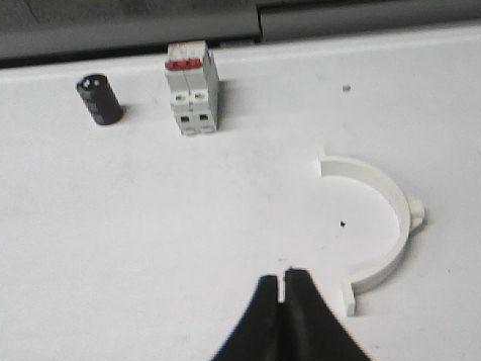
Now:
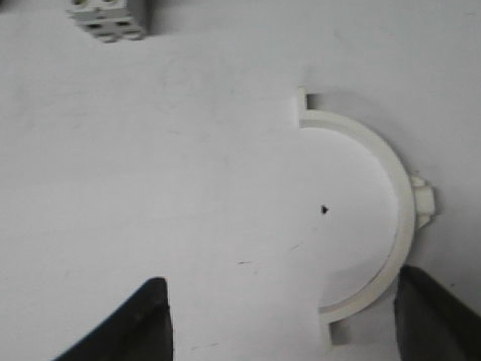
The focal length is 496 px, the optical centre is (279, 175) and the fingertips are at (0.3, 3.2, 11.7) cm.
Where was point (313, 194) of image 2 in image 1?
[334, 215]
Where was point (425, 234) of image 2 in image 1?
[421, 237]
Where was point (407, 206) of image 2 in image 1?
[404, 213]
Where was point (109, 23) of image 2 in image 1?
[195, 116]
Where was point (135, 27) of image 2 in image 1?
[210, 122]
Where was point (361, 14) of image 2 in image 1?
[360, 116]
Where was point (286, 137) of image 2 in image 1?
[312, 182]
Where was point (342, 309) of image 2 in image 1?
[359, 273]
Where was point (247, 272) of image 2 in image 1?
[284, 266]
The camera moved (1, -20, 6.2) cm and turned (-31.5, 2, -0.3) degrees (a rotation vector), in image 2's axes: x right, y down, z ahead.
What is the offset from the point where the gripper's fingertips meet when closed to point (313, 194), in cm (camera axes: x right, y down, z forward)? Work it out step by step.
Match in image 1: (334, 215)
Lens distortion: small
Without the rotation = (334, 215) rotated by (31.5, -2, 0.3) degrees = (322, -76)
Parallax in y = -76 - 194 = -270 px
Pixels from centre = -76 - 175 = -251 px
Depth = (focal length × move down - pixels from centre × move ahead) / parallax = (496 × (-20) - (-251) × 6.2) / (-270) = (-9920 - (-1556.2)) / (-270) = -8363.8 / (-270) = 31.0 cm
Right of the camera = (x - centre x) × depth / focal length = (313 - 279) × 31.0 / 496 = 2.1 cm
Down from the camera = (y - centre y) × depth / focal length = (194 - 175) × 31.0 / 496 = 1.2 cm
Offset = (right, down, depth) - fingertips = (2.1, 1.2, 31.0) - (0.3, 3.2, 11.7) = (1.8, -2.0, 19.3) cm
Between the fingers? no
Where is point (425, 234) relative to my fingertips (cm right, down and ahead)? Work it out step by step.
Match in image 1: (421, 237)
Lens distortion: small
Without the rotation = (421, 237) rotated by (31.5, -2, 0.3) degrees = (414, -48)
Parallax in y = -48 - 234 = -282 px
Pixels from centre = -48 - 175 = -223 px
Depth = (focal length × move down - pixels from centre × move ahead) / parallax = (496 × (-20) - (-223) × 6.2) / (-282) = (-9920 - (-1382.6)) / (-282) = -8537.4 / (-282) = 30.3 cm
Right of the camera = (x - centre x) × depth / focal length = (425 - 279) × 30.3 / 496 = 8.9 cm
Down from the camera = (y - centre y) × depth / focal length = (234 - 175) × 30.3 / 496 = 3.6 cm
Offset = (right, down, depth) - fingertips = (8.9, 3.6, 30.3) - (0.3, 3.2, 11.7) = (8.6, 0.4, 18.6) cm
Between the fingers? no
